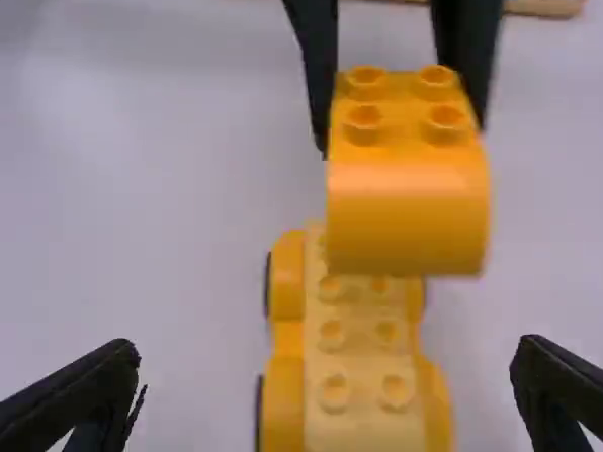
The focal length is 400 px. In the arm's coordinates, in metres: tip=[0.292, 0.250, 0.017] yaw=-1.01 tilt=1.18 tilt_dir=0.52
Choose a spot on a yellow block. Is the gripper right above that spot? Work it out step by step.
Yellow block: pixel (408, 183)
Spot straight below the gripper: (321, 385)
Gap right in the image ≈ 0.013 m
Gap up in the image ≈ 0.019 m
Image right, in the arm's axes = (cos(yaw), sin(yaw)) = (cos(-1.01), sin(-1.01)) = (0.532, -0.847)
Image up, in the arm's axes = (-sin(yaw), cos(yaw)) = (0.847, 0.532)
Move = gap right × image right + gap up × image up = 0.013 × (0.532, -0.847) + 0.019 × (0.847, 0.532) = (0.023, -0.001) m
Target = tip + move = (0.292, 0.250) + (0.023, -0.001) = (0.315, 0.249) m
Distance to move = √(0.023² + (-0.001)²) = 0.023 m
Lined up (within 0.02 m)? 0.023 ≥ 0.02, so no
